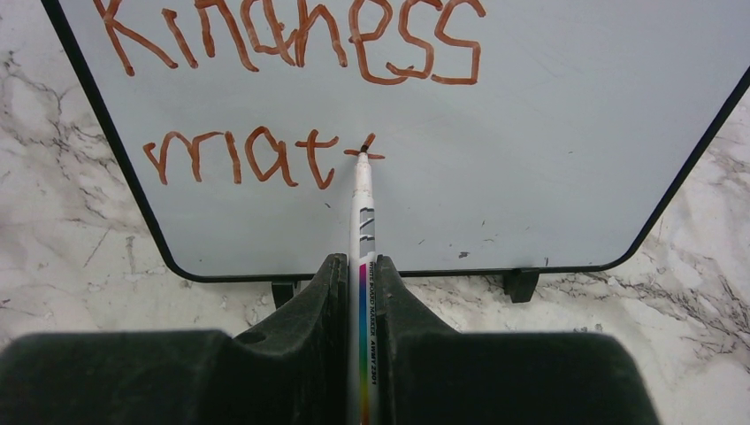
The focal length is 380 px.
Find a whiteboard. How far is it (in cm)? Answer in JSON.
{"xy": [538, 105], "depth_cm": 17.7}
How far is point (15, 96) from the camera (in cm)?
27.9
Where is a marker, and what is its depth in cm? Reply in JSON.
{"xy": [365, 212], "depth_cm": 15.8}
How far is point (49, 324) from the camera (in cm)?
24.7
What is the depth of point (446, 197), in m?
0.212
